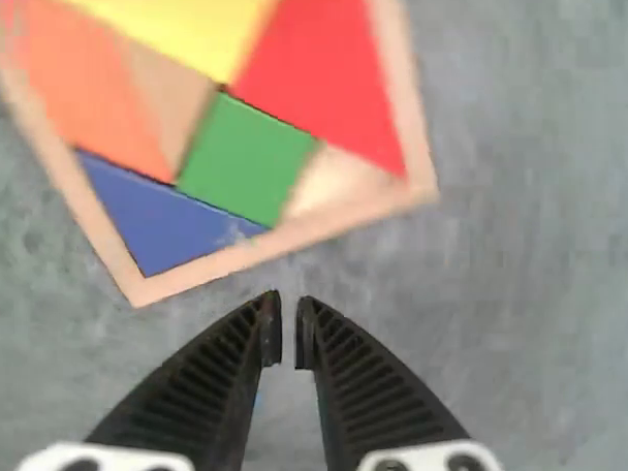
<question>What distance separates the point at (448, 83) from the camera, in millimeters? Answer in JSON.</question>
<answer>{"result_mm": 177}</answer>
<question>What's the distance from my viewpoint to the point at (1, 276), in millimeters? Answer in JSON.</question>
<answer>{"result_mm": 171}</answer>
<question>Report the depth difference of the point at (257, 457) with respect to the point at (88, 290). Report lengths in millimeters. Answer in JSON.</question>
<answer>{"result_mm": 50}</answer>
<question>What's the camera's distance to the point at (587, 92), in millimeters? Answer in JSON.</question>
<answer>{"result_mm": 190}</answer>
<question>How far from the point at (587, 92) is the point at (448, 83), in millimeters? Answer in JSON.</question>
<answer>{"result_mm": 61}</answer>
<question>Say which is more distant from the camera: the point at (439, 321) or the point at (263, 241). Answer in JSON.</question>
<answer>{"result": "point at (439, 321)"}</answer>
